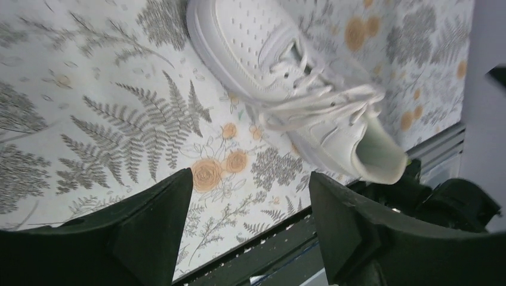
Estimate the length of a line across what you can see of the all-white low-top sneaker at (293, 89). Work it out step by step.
Real size ≈ 9.8 cm
Edge pixels: (264, 126), (320, 58)
Size in the image = √((320 - 264)² + (126 - 58)²) = 88 px
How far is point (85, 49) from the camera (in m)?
0.213
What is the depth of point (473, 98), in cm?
60.1
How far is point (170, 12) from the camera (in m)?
0.241
